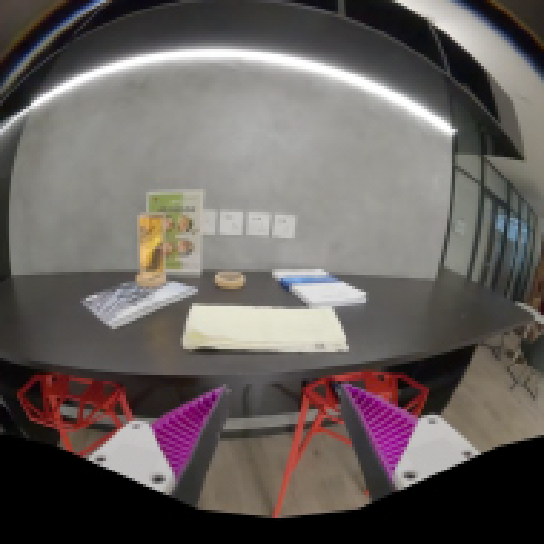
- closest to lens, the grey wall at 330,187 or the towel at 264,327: towel
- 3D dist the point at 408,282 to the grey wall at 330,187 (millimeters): 585
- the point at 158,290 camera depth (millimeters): 704
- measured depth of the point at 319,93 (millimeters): 849
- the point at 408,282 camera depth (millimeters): 1091
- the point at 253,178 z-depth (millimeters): 899
